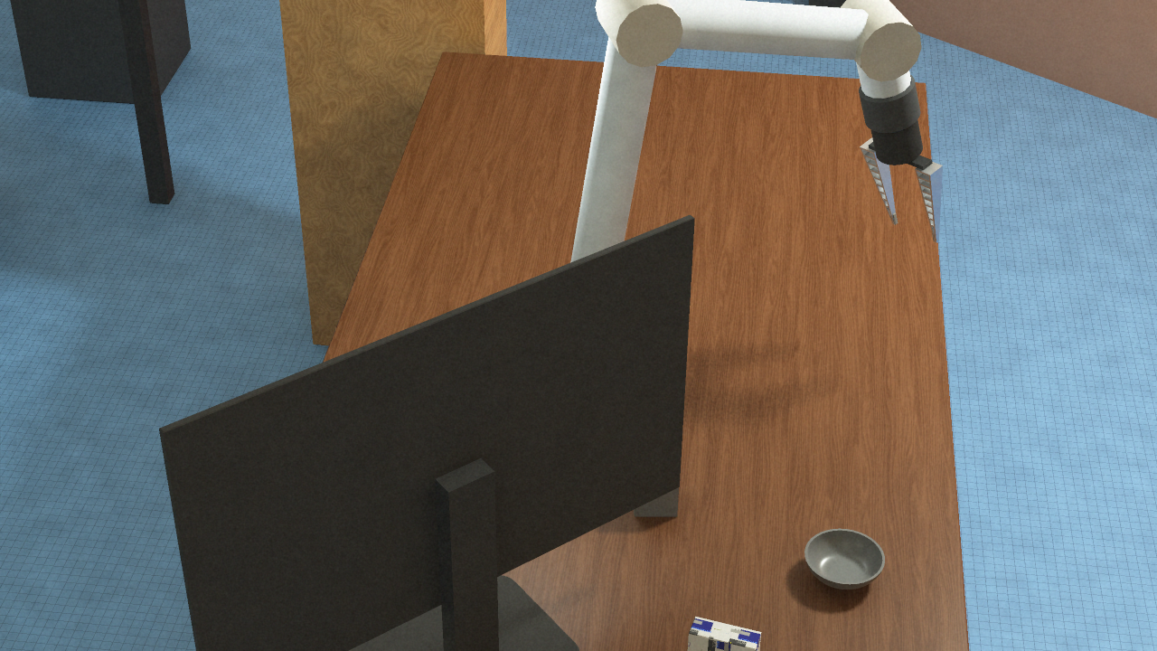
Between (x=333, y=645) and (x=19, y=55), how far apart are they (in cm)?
315.5

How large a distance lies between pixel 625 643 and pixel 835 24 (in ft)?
2.491

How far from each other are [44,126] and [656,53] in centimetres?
264.1

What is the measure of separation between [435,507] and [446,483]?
0.138 ft

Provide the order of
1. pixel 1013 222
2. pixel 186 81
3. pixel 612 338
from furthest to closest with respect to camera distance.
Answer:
pixel 186 81
pixel 1013 222
pixel 612 338

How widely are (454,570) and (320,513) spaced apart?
0.185 metres

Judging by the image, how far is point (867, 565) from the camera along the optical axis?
82.16 inches

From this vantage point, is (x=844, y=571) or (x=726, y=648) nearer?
(x=726, y=648)

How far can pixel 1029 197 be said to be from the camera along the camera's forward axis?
4064 millimetres

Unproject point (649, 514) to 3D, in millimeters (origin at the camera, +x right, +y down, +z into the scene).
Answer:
(86, 227, 2157)

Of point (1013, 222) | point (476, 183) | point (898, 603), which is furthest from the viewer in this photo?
point (1013, 222)

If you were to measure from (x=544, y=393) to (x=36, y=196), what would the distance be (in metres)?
2.524

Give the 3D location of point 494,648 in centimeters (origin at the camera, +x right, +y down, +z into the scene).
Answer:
(-9.1, 35.2, 194.7)

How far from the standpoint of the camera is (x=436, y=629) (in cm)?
199.3

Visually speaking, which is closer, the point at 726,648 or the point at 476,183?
the point at 726,648

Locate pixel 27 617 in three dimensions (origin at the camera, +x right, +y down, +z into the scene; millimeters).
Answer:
(-916, 486, 2975)

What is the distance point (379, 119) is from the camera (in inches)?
128.32

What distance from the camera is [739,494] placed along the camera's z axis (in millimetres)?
2196

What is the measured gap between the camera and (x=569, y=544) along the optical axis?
6.957 feet

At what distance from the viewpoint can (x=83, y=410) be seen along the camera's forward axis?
134.45 inches

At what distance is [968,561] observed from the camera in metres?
3.105

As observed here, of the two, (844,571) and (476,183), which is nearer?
(844,571)

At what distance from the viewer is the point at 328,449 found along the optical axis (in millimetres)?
1682
